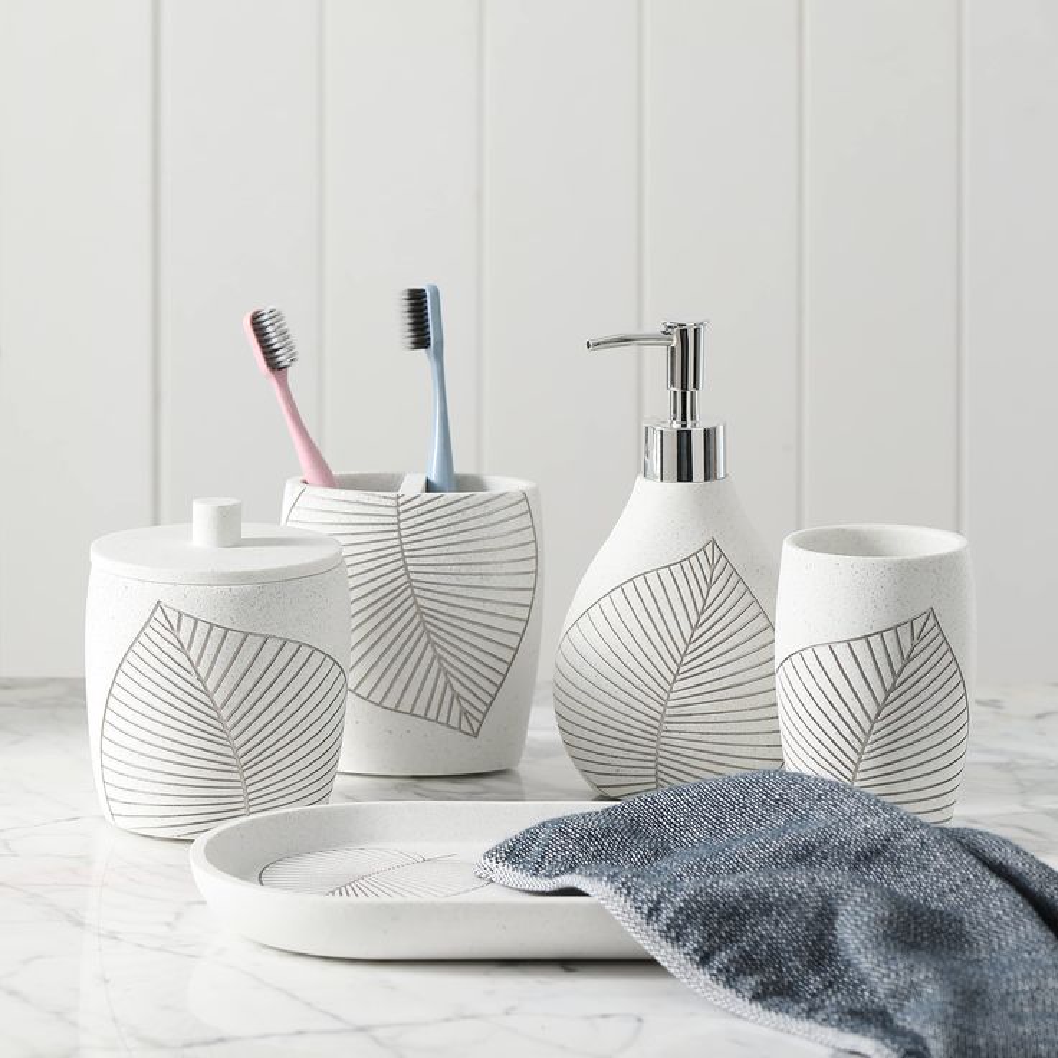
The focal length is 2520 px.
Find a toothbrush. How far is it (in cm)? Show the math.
Position in the image: (434, 354)
Opposite edges: (420, 286), (446, 490)
Size in the image = sqrt((446 - 420)^2 + (490 - 286)^2) = 206 px
Physical size ≈ 8.5 cm
Depth = focal length * physical size / size in the image = 2520 * 8.5 / 206 = 104.0 cm
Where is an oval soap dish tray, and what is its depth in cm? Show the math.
Position in the image: (394, 883)
Opposite edges: (191, 861), (649, 956)
Size in the image = sqrt((649 - 191)^2 + (956 - 861)^2) = 468 px
Physical size ≈ 16.1 cm
Depth = focal length * physical size / size in the image = 2520 * 16.1 / 468 = 86.7 cm
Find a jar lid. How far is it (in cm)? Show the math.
Position in the image: (216, 551)
Opposite edges: (92, 551), (339, 548)
Size in the image = sqrt((339 - 92)^2 + (551 - 548)^2) = 247 px
Physical size ≈ 9.4 cm
Depth = focal length * physical size / size in the image = 2520 * 9.4 / 247 = 95.9 cm
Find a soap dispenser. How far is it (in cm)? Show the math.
Position in the image: (672, 611)
Opposite edges: (654, 788), (689, 327)
Size in the image = sqrt((689 - 654)^2 + (788 - 327)^2) = 462 px
Physical size ≈ 18.3 cm
Depth = focal length * physical size / size in the image = 2520 * 18.3 / 462 = 99.8 cm
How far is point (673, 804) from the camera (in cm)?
88.1
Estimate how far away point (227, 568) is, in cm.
94.0
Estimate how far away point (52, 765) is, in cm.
108.3
